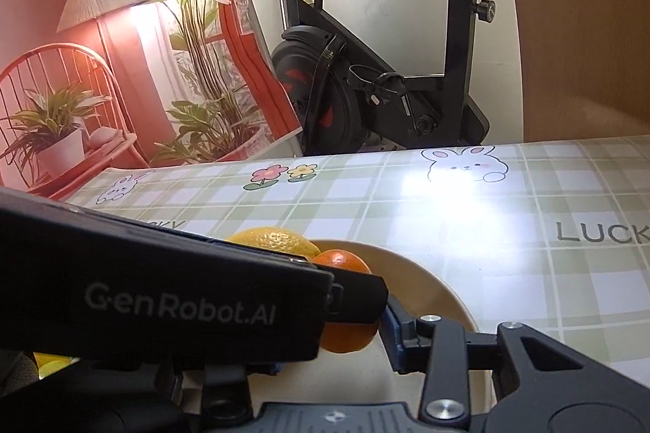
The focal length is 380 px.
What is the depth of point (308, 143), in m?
1.306
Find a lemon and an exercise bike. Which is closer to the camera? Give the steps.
Lemon: at (268, 238), depth: about 18.5 cm
Exercise bike: at (350, 98), depth: about 108.5 cm
Depths: 18.5 < 108.5
Closer: lemon
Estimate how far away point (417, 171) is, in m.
0.318
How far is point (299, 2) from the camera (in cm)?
101.4
